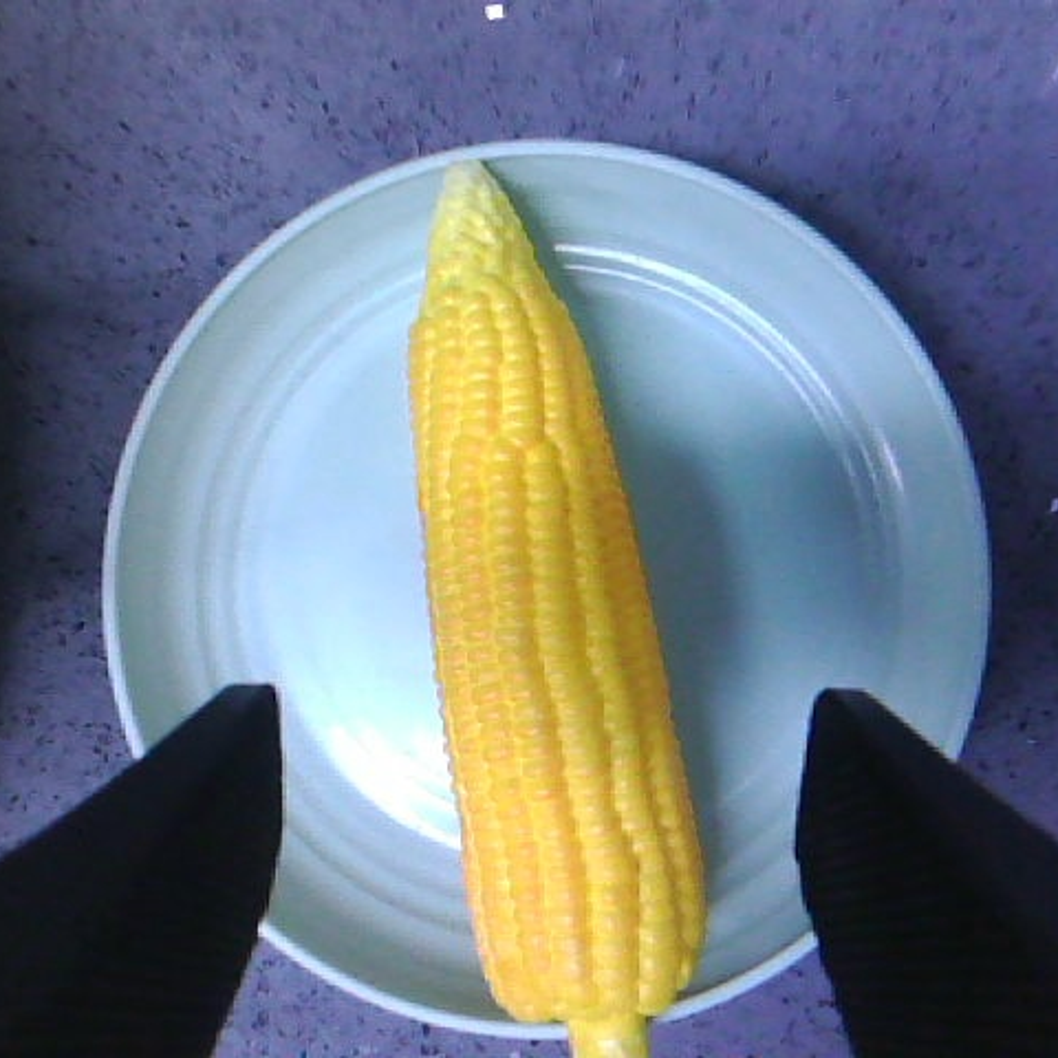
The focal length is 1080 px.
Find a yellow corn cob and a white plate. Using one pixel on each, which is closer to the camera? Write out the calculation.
Yellow corn cob: at (583, 860), depth ≈ 20.8 cm
White plate: at (794, 450), depth ≈ 25.3 cm
Comparison: 20.8 < 25.3
Closer to the camera: yellow corn cob
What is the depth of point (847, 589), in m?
0.250
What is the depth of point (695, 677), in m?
0.254
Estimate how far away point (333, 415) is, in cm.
26.5
